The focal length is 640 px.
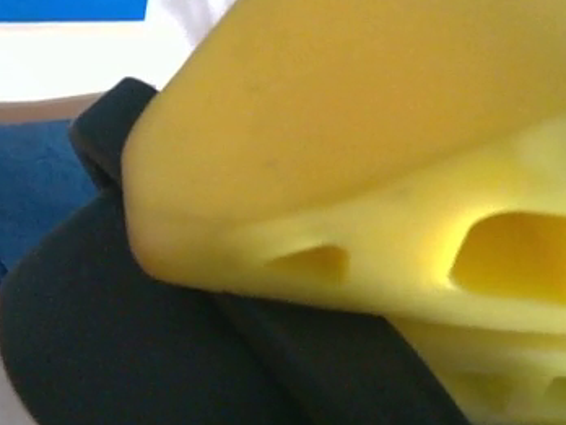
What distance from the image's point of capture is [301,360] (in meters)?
0.051

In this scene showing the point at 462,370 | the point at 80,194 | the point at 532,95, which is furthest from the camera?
the point at 80,194

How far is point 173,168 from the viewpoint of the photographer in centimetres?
5.2

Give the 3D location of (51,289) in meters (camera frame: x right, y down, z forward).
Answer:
(-0.021, 0.007, 0.060)

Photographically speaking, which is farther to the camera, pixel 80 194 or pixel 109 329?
pixel 80 194

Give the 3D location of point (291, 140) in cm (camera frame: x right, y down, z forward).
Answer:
(0.1, -0.5, 4.5)

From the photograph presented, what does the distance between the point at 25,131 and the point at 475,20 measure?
19.67 inches

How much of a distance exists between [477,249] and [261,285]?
1.7cm

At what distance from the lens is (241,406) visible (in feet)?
0.182

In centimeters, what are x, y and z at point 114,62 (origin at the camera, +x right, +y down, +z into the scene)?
(-14.3, -12.8, 56.7)

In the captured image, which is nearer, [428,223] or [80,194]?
[428,223]

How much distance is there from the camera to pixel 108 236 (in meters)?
0.062

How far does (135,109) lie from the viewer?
0.078m

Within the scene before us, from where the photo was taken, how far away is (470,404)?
0.204ft

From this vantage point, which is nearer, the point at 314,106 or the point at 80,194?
the point at 314,106

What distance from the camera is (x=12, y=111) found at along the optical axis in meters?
0.541

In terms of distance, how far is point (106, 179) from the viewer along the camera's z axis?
0.234 ft

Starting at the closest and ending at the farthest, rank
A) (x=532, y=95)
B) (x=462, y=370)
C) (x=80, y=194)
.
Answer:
(x=532, y=95)
(x=462, y=370)
(x=80, y=194)

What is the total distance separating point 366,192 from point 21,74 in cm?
54.1

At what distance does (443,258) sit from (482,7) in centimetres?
1.7

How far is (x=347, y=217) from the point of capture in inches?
1.66
